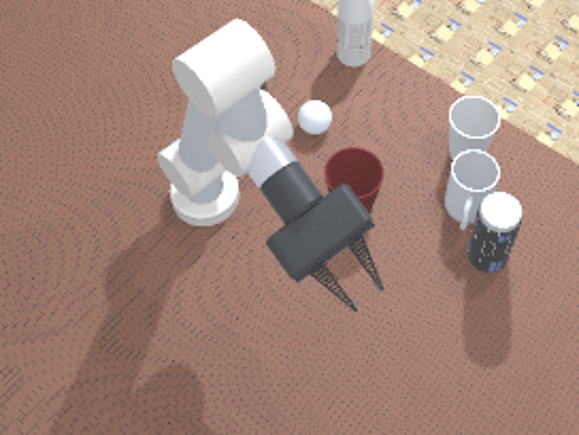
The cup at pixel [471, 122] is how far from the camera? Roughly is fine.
1.5 meters

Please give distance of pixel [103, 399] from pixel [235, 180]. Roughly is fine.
0.4 meters

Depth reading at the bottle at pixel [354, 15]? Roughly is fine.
1.5 meters

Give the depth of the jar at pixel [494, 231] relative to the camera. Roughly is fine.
1.3 meters

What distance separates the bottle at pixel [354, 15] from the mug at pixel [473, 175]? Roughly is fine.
0.3 meters

